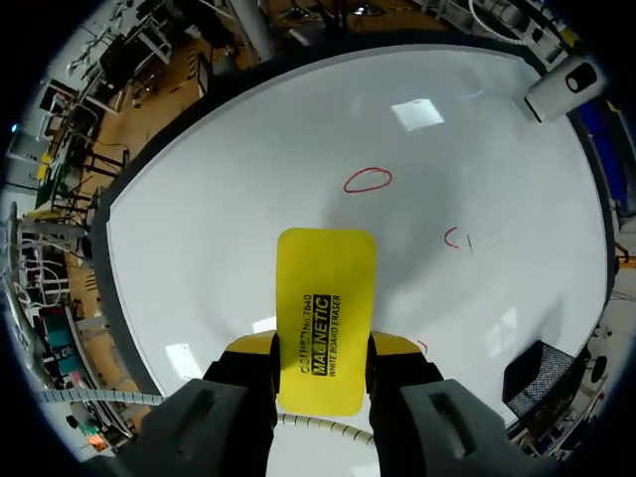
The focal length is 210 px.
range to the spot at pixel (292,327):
90 mm
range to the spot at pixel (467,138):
154 mm
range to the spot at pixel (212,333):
179 mm
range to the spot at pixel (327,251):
92 mm
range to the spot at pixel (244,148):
180 mm
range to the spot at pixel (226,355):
72 mm
